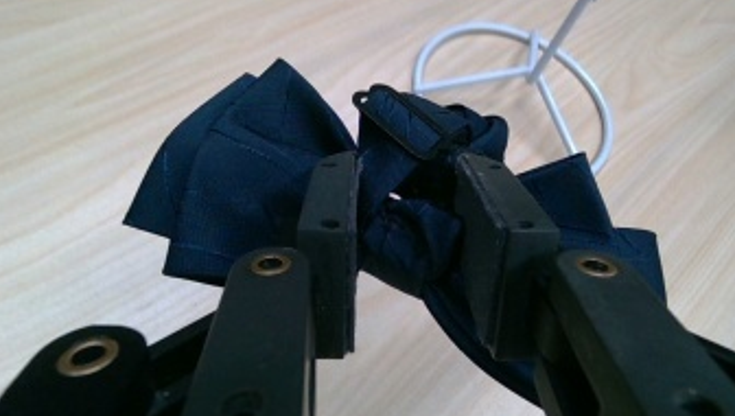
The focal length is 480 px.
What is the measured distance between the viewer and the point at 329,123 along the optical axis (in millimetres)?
130

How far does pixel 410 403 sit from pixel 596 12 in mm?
343

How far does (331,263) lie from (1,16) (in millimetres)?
298

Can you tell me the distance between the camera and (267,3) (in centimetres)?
31.3

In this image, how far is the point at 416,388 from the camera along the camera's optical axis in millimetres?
215

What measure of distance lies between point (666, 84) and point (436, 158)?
0.328 metres

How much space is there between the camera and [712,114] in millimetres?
349

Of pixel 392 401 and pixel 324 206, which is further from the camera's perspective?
pixel 392 401

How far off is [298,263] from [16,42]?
278 millimetres

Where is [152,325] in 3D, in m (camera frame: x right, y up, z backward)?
(-0.092, -0.050, -0.206)

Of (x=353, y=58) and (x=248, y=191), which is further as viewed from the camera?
(x=353, y=58)

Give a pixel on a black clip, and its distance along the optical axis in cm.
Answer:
(410,123), 12.3 cm

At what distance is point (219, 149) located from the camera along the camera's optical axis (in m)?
0.115

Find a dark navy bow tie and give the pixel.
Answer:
[241, 169]

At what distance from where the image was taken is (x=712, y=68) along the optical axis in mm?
377

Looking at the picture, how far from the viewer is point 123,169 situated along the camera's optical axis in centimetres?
23.7

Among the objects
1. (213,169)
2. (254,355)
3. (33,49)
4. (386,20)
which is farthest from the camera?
(386,20)

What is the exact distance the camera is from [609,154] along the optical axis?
1.008 ft

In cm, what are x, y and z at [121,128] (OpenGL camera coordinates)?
(-12.8, 4.2, -24.8)
